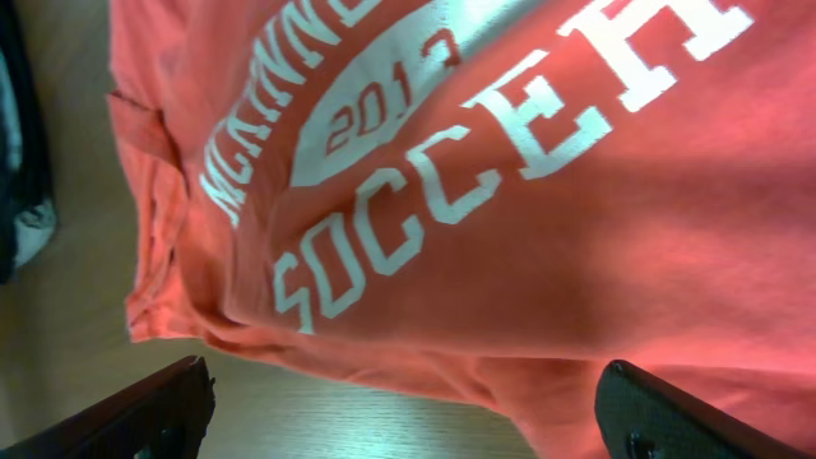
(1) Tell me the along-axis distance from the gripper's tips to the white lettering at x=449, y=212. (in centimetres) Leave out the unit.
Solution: 8.0
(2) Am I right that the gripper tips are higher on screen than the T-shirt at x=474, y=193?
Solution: no
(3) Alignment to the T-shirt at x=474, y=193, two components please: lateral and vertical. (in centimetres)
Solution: right 2.7, up 1.7
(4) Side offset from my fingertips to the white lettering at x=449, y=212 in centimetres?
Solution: right 1.7
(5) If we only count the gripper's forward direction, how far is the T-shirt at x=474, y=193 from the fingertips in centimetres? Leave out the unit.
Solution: 8.0
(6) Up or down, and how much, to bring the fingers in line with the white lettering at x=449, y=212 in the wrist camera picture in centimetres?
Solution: up 0.9
